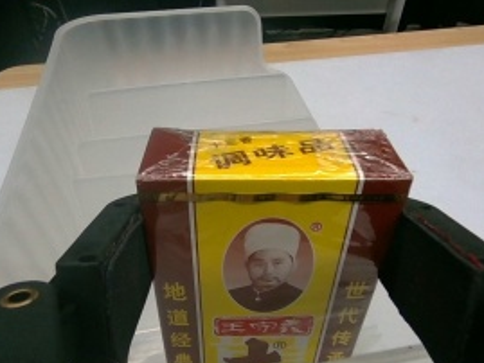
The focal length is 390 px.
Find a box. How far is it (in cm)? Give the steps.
Position in the image: (272, 203)
Opposite edges: (153, 262), (394, 222)
Span in pixels = sqrt((394 - 153)^2 + (262 - 222)^2) = 244 px
Physical span: about 5.3 cm
Depth = focal length * physical span / span in pixels = 390 * 5.3 / 244 = 8.5 cm
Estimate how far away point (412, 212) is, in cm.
8.3
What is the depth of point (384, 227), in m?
0.084
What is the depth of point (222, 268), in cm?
8.9
